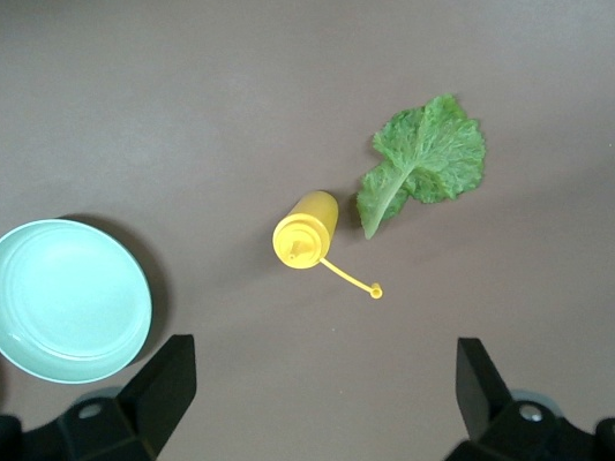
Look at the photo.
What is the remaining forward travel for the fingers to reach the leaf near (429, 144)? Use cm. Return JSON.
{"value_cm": 32.4}
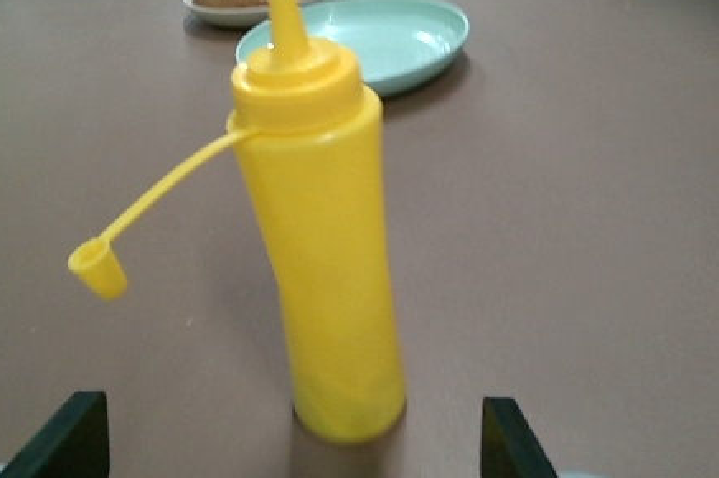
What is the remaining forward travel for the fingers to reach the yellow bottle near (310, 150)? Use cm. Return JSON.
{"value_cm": 1.7}
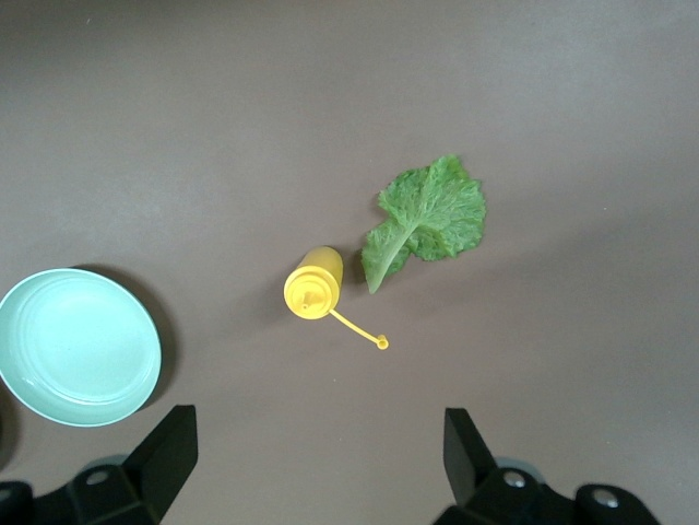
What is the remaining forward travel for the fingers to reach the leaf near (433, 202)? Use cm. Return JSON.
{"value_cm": 31.7}
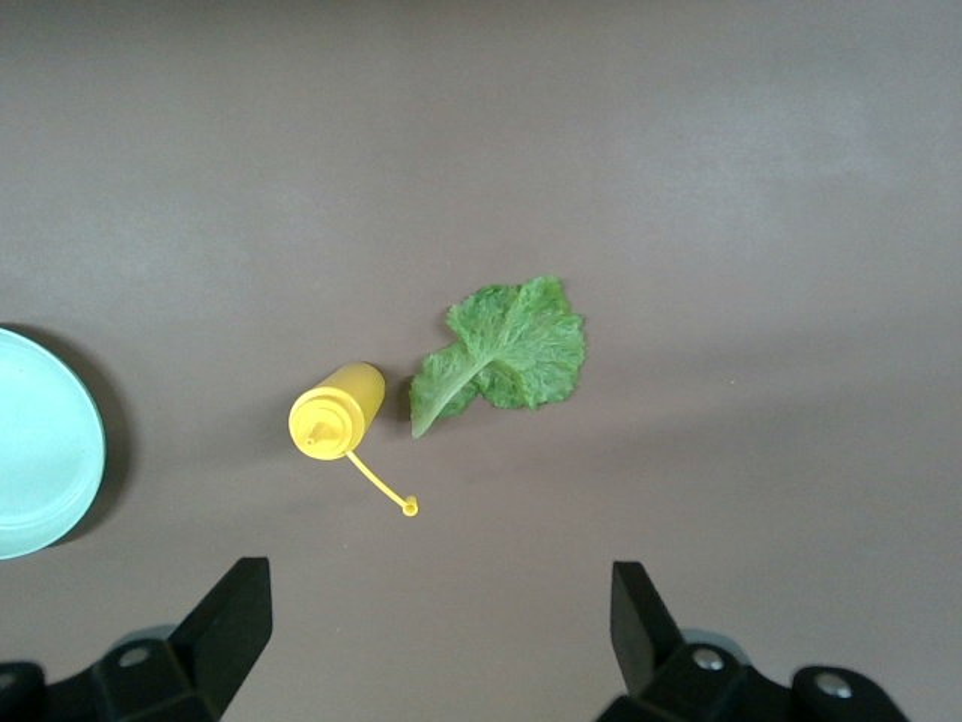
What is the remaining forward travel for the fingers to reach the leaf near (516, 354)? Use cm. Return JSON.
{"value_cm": 33.1}
